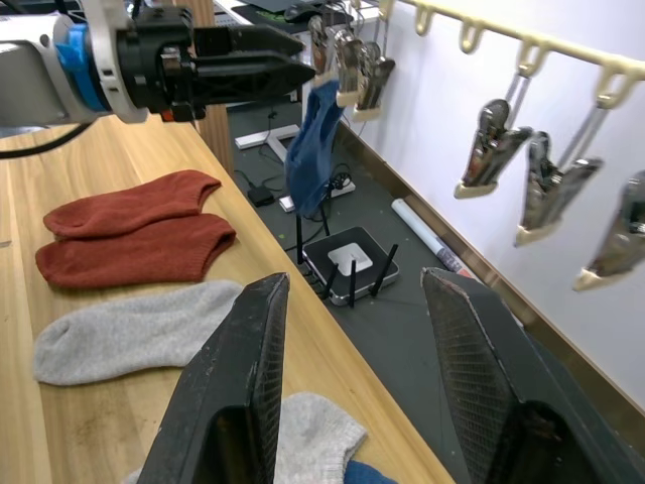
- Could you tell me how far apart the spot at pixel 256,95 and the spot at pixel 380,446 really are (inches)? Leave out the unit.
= 10.5
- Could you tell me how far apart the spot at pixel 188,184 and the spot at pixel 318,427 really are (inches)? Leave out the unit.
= 13.0
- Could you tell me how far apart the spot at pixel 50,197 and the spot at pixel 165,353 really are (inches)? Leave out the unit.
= 11.5
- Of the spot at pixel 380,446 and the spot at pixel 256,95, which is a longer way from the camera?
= spot at pixel 380,446
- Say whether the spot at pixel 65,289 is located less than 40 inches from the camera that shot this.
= Yes.
